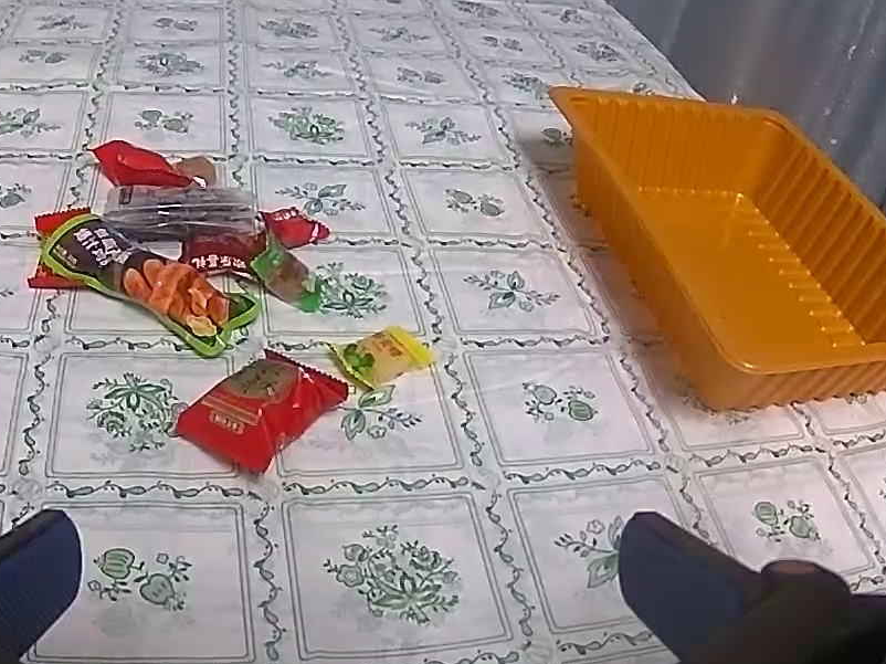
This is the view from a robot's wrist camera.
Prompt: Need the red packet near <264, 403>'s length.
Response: I'd say 57 millimetres.

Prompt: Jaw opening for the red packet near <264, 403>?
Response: Roughly 38 millimetres.

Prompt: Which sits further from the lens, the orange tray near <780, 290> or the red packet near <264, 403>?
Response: It's the orange tray.

